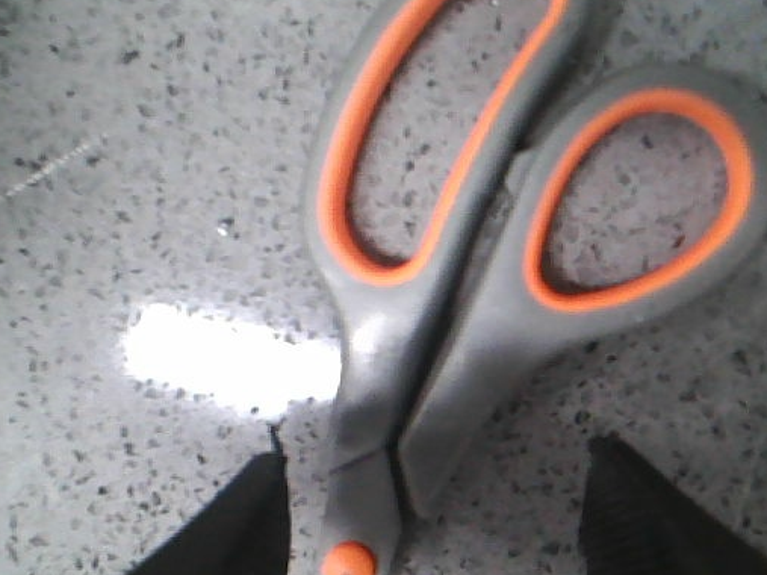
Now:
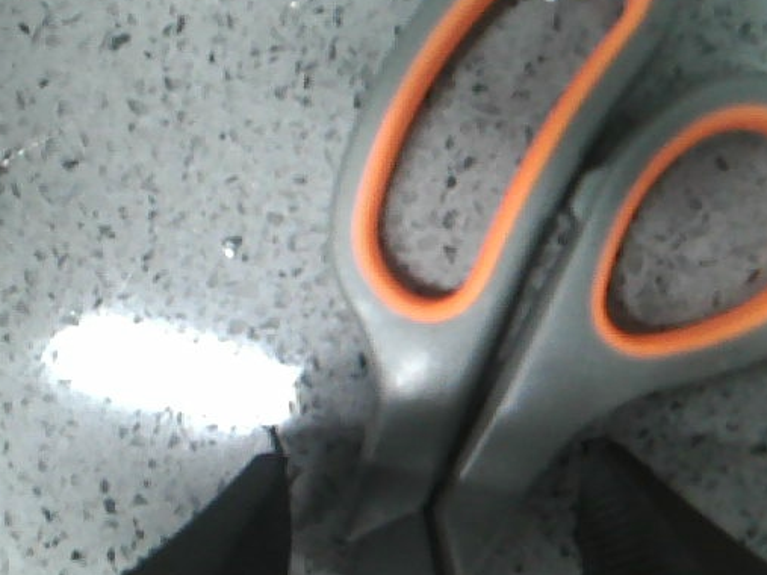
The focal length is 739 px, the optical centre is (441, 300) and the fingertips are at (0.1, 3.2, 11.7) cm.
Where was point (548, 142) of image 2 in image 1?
[483, 127]
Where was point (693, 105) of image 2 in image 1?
[612, 90]
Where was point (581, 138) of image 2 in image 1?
[512, 123]
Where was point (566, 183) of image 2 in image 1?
[501, 163]
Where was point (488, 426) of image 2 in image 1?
[439, 376]
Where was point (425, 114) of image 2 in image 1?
[385, 107]
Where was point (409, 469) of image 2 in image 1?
[372, 415]
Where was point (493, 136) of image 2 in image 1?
[445, 125]
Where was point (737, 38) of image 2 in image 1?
[658, 29]
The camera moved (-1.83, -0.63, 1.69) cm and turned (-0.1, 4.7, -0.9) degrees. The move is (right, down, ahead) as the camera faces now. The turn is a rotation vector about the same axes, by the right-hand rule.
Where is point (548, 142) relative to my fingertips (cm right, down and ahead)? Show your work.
Same point in image 1: (483, 127)
Lens distortion: small
With the camera's turn undone = (483, 127) rotated by (0.1, -4.7, 0.9) degrees = (425, 126)
Shift in x = 425 - 548 = -123 px
Pixels from centre = 425 - 441 = -16 px
Depth = (focal length * move right - pixels from centre * move ahead) / shift = (739 * (-1.83) - (-16) * 1.69) / (-123) = (-1352.37 - (-27.04)) / (-123) = -1325.33 / (-123) = 10.8 cm
Right of the camera = (x - centre x) * depth / focal length = (548 - 441) * 10.8 / 739 = 1.6 cm
Down from the camera = (y - centre y) * depth / focal length = (142 - 300) * 10.8 / 739 = -2.3 cm
Offset = (right, down, depth) - fingertips = (1.6, -2.3, 10.8) - (0.1, 3.2, 11.7) = (1.5, -5.5, -0.9) cm
Would the fingertips close on that exact spot? no
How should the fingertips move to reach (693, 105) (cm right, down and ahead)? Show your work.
Same point in image 1: (612, 90)
Lens distortion: small
With the camera's turn undone = (612, 90) rotated by (0.1, -4.7, 0.9) degrees = (552, 94)
Shift in x = 552 - 693 = -141 px
Pixels from centre = 552 - 441 = 111 px
Depth = (focal length * move right - pixels from centre * move ahead) / shift = (739 * (-1.83) - 111 * 1.69) / (-141) = (-1352.37 - 187.59) / (-141) = -1539.96 / (-141) = 10.9 cm
Right of the camera = (x - centre x) * depth / focal length = (693 - 441) * 10.9 / 739 = 3.7 cm
Down from the camera = (y - centre y) * depth / focal length = (105 - 300) * 10.9 / 739 = -2.9 cm
Offset = (right, down, depth) - fingertips = (3.7, -2.9, 10.9) - (0.1, 3.2, 11.7) = (3.6, -6.1, -0.8) cm
Would the fingertips close on that exact spot? no
